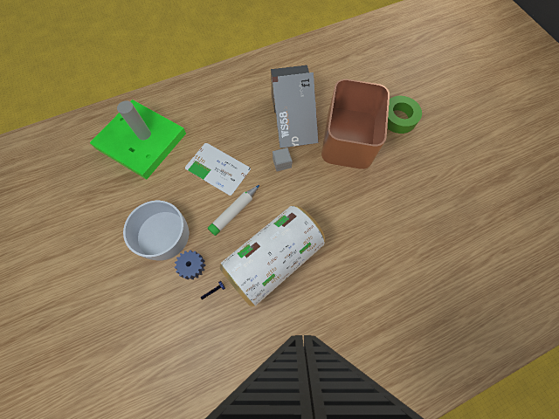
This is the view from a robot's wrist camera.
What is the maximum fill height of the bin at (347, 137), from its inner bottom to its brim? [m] 0.061
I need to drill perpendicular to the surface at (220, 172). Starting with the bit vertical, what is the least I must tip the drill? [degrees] 0
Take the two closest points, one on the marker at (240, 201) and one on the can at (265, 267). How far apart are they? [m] 0.046
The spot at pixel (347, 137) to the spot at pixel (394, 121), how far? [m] 0.075
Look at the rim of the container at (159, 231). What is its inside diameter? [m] 0.070
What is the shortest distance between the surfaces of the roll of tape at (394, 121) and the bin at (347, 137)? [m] 0.009
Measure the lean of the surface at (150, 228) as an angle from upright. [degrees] 90
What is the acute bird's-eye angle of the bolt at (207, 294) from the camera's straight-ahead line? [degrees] 55
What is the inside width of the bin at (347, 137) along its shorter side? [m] 0.074
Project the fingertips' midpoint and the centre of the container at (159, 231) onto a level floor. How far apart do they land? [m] 0.207
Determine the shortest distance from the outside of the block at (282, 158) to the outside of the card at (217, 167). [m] 0.036
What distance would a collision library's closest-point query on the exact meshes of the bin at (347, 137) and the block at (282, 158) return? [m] 0.051
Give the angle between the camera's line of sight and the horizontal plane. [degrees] 69
